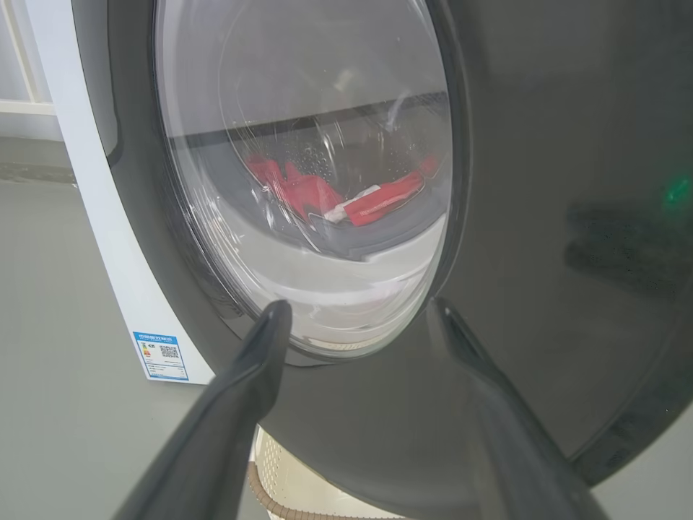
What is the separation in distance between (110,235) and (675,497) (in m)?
0.992

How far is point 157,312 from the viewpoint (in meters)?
0.503

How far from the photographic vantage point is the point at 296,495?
48.1cm

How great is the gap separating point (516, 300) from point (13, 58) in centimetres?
140.7

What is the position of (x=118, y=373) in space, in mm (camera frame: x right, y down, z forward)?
(-391, 195, 598)

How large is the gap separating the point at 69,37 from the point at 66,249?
0.676m

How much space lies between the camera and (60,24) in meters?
0.327

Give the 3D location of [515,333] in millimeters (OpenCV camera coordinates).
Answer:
(74, 32, 151)

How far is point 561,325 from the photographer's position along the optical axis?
5.34 inches

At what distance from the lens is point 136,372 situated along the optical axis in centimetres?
60.5

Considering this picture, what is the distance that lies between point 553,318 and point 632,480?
2.340 ft

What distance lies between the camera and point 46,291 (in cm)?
72.2

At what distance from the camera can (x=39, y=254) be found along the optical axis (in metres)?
0.811

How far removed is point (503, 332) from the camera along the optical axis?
0.503 ft

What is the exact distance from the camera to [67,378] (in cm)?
57.4

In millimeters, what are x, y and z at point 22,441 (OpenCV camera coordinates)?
(-464, 259, 484)

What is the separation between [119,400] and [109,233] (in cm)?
29.2
